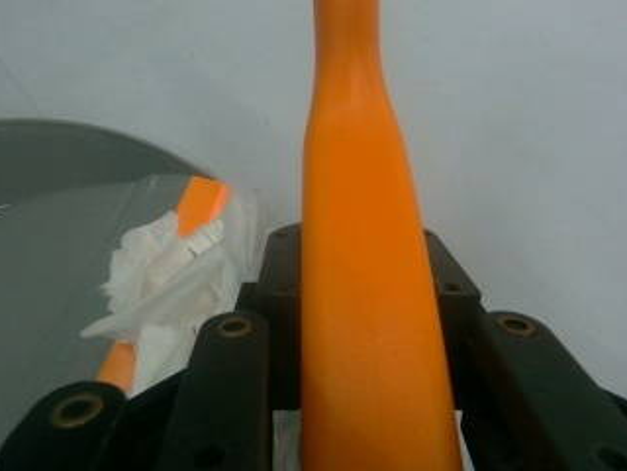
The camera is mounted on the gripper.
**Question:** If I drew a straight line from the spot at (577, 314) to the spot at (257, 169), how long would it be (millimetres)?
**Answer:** roughly 130 mm

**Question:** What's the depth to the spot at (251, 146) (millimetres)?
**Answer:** roughly 191 mm

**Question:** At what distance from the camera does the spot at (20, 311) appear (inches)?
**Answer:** roughly 6.3 in

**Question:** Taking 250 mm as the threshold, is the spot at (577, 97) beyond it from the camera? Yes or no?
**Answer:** no

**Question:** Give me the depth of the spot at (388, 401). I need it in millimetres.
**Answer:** roughly 65 mm

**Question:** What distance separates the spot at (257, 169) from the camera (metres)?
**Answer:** roughly 0.184 m

